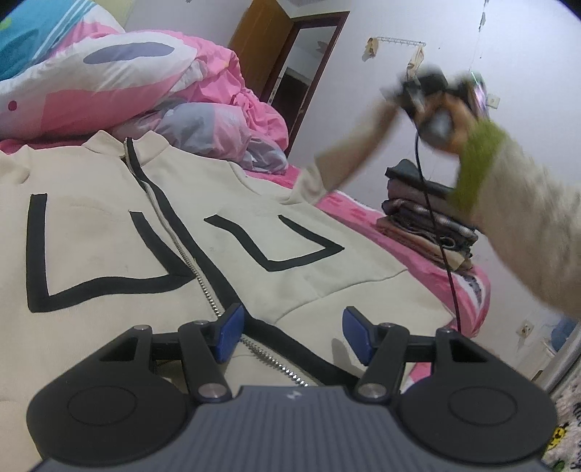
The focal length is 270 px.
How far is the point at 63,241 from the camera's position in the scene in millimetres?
142

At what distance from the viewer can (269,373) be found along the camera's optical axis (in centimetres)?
13.0

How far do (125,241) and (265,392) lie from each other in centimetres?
18.2

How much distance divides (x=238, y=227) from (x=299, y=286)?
0.352 ft

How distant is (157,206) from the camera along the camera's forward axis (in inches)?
10.71

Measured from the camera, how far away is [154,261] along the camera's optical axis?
7.09 inches

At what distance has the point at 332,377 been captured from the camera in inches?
5.17

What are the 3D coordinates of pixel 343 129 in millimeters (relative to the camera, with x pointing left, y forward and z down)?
(-375, 1832, -875)

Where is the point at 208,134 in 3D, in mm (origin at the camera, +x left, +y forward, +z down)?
(187, 545, -252)

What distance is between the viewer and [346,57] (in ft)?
5.855

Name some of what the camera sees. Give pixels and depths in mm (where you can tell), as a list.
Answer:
- cream sleeve (348,152)
- pink bed cover (428,268)
- silver zip (203,287): 176 mm

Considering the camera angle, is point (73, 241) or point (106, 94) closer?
point (73, 241)

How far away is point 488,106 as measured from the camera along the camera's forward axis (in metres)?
1.124

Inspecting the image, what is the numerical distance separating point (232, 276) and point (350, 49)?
2.332 metres

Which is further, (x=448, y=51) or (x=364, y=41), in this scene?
(x=364, y=41)

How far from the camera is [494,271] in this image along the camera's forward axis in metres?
1.171

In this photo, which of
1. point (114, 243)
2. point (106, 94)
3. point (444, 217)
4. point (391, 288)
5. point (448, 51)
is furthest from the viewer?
point (448, 51)

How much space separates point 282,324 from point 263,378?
0.044 m
